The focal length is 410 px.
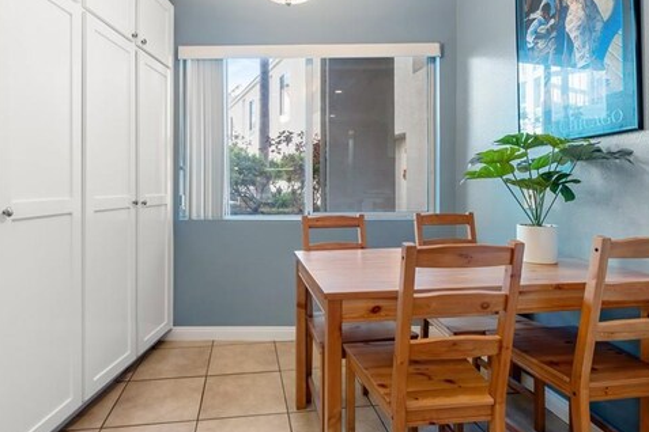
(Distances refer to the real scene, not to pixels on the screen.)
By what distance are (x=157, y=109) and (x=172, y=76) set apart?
0.37m

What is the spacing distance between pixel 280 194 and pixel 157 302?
116 cm

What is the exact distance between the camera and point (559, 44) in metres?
2.00

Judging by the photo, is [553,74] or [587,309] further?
[553,74]

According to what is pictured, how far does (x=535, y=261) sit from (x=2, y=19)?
7.52ft

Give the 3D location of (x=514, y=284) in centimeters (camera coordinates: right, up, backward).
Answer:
(57, -20, -128)

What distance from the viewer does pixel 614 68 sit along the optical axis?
5.69 ft

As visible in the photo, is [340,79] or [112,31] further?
[340,79]

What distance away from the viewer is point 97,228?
1.96 m

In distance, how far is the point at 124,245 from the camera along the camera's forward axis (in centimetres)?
224

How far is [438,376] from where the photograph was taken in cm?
144

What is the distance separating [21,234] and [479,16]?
2.90 metres

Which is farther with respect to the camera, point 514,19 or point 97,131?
point 514,19

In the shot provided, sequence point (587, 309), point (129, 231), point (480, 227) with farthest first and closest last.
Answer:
point (480, 227) → point (129, 231) → point (587, 309)

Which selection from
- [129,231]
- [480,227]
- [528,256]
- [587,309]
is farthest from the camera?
[480,227]

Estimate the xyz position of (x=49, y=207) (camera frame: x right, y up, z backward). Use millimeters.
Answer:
(-1138, 38, -1605)

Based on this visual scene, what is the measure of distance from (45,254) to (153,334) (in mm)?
1219

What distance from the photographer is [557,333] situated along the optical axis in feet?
6.02

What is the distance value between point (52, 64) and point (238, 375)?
1929mm

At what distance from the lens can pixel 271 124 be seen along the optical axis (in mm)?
3059

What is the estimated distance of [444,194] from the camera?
3.14 m

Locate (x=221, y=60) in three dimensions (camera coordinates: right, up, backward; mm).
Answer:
(-777, 1169, -2914)

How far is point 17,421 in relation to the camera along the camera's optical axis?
150 centimetres
